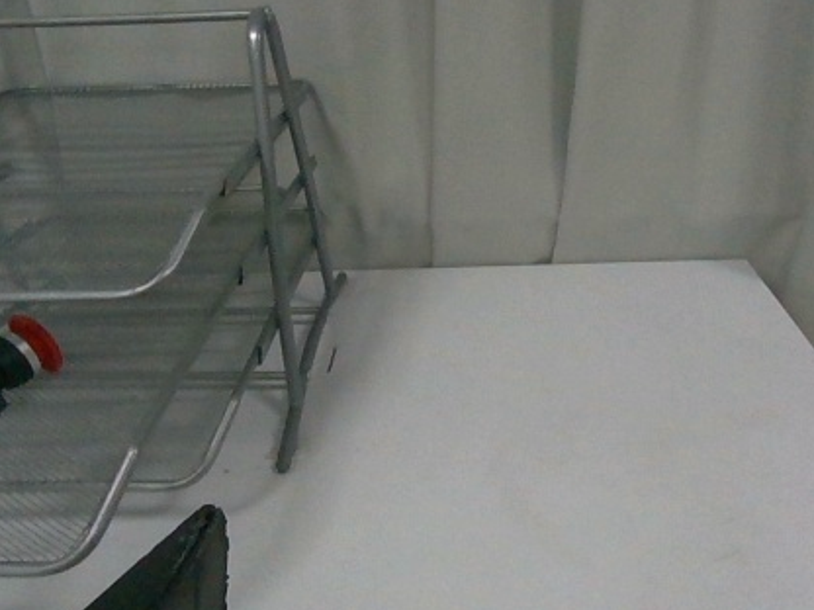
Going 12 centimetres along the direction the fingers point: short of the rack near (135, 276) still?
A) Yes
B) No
A
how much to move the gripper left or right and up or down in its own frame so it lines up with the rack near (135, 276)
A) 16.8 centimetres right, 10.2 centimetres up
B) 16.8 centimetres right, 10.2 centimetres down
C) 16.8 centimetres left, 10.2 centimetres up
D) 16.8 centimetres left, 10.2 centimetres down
D
